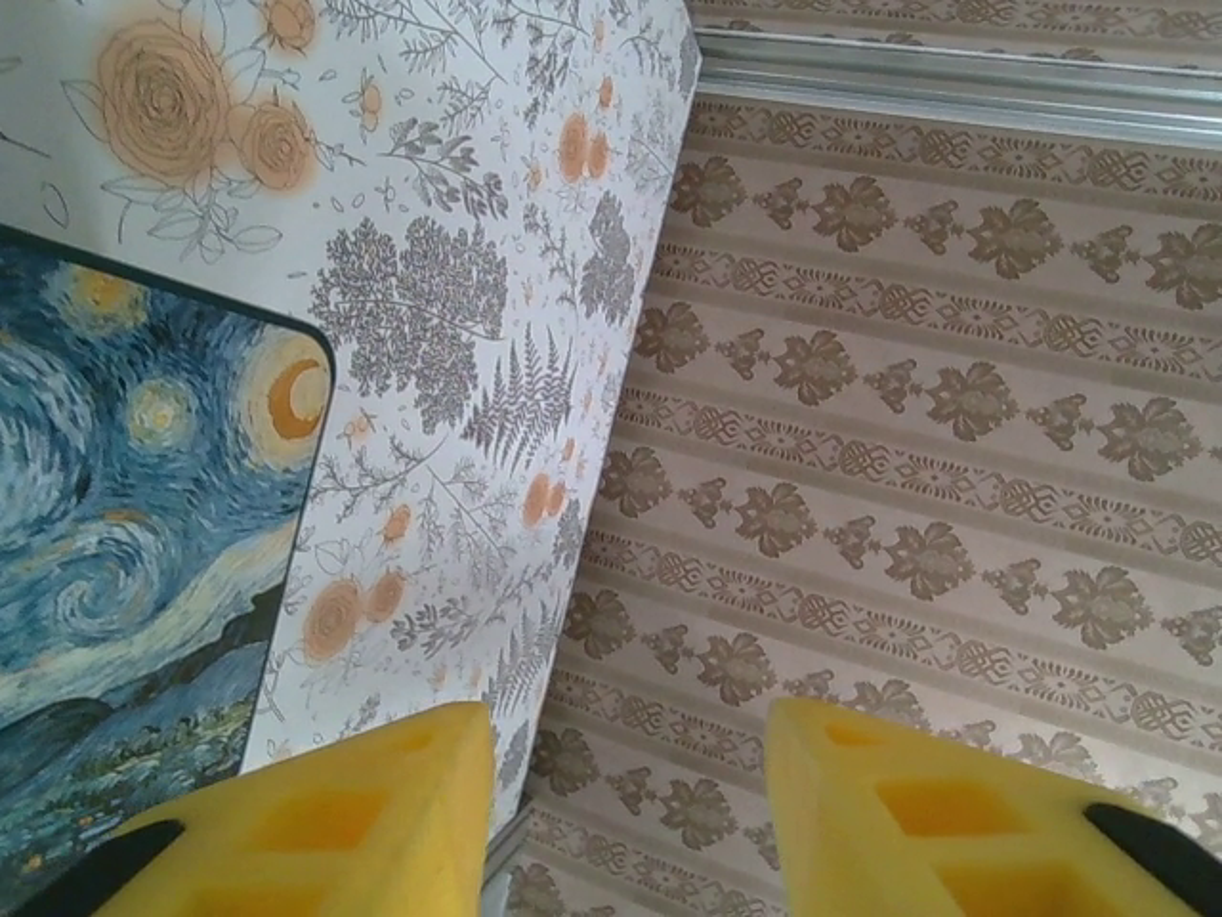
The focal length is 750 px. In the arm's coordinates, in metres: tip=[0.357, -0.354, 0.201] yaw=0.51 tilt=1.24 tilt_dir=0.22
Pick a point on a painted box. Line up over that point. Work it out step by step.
Painted box: at (134, 556)
Going straight down, the gripper lands at: (17, 531)
Error right in the image ≈ 0.013 m
Error up in the image ≈ -0.021 m
Image right, in the arm's axes = (cos(yaw), sin(yaw)) = (cos(0.51), sin(0.51)) = (0.873, 0.488)
Image up, in the arm's axes = (-sin(yaw), cos(yaw)) = (-0.488, 0.873)
Move = error right × image right + error up × image up = 0.013 × (0.873, 0.488) + (-0.021) × (-0.488, 0.873) = (0.022, -0.012) m
Target = tip + move = (0.357, -0.354) + (0.022, -0.012) = (0.379, -0.366) m
Distance to move = √(0.022² + (-0.012)²) = 0.025 m
Lined up already (within 0.02 m)? 0.025 ≥ 0.02, so no
